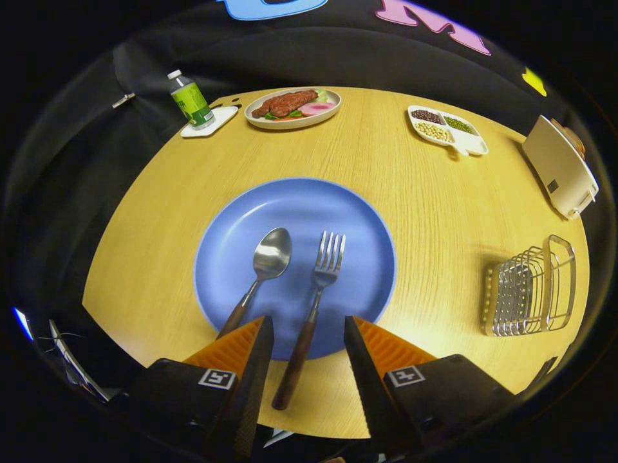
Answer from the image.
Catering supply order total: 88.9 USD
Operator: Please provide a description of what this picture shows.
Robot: A two-fingered gripper is positioned above a wooden table holding a blue plate with cutlery, a bottle, dishes of food, a toaster and a metal wire basket.
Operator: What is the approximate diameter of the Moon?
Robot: About 3,474 kilometres
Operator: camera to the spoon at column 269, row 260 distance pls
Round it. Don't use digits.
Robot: Twenty-one centimetres.
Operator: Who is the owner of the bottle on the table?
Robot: The photo does not reveal who owns the bottle.
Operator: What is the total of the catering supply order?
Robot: The catering supply order total is 88.9 USD.
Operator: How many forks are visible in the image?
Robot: There is one fork visible.
